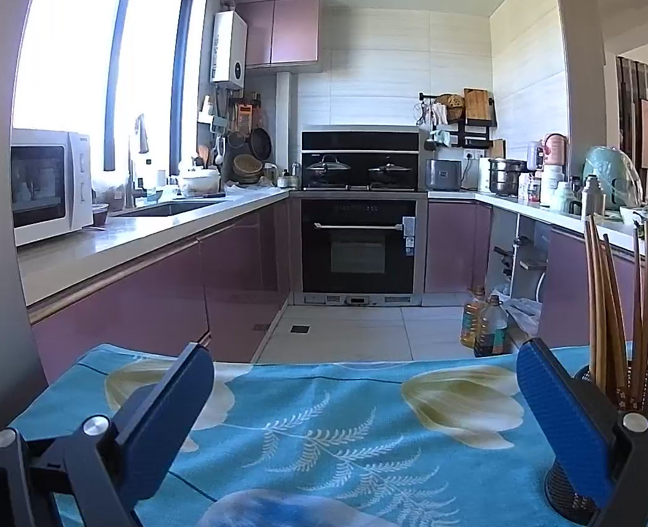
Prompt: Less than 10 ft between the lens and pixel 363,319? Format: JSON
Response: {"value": true}

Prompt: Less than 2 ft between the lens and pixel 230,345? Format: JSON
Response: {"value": false}

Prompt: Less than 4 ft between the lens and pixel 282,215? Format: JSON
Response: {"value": false}

